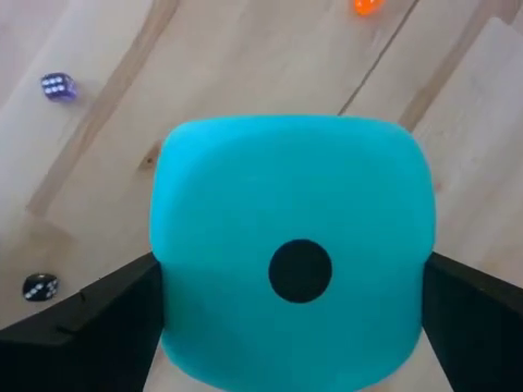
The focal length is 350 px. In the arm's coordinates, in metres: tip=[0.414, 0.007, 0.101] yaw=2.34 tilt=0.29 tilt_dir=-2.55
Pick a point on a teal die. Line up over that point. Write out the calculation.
Teal die: pixel (292, 208)
Spot straight below the gripper: (292, 260)
Error right in the image ≈ -0.002 m
Error up in the image ≈ 0.018 m
Image right, in the arm's axes = (cos(yaw), sin(yaw)) = (cos(2.34), sin(2.34)) = (-0.696, 0.718)
Image up, in the arm's axes = (-sin(yaw), cos(yaw)) = (-0.718, -0.696)
Move = error right × image right + error up × image up = -0.002 × (-0.696, 0.718) + 0.018 × (-0.718, -0.696) = (-0.012, -0.014) m
Goal = tip + move = (0.414, 0.007) + (-0.012, -0.014) = (0.402, -0.007) m
Length of the move = √((-0.012)² + (-0.014)²) = 0.018 m
Lined up before moving (within 0.02 m)? 0.018 < 0.02, so yes
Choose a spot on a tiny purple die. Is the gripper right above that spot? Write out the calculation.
Tiny purple die: pixel (57, 82)
Spot straight below the gripper: (292, 260)
Error right in the image ≈ -0.120 m
Error up in the image ≈ 0.082 m
Image right, in the arm's axes = (cos(yaw), sin(yaw)) = (cos(2.34), sin(2.34)) = (-0.696, 0.718)
Image up, in the arm's axes = (-sin(yaw), cos(yaw)) = (-0.718, -0.696)
Move = error right × image right + error up × image up = -0.120 × (-0.696, 0.718) + 0.082 × (-0.718, -0.696) = (0.025, -0.143) m
Goal = tip + move = (0.414, 0.007) + (0.025, -0.143) = (0.439, -0.136) m
Length of the move = √(0.025² + (-0.143)²) = 0.145 m
Lined up (within 0.02 m)? 0.145 ≥ 0.02, so no
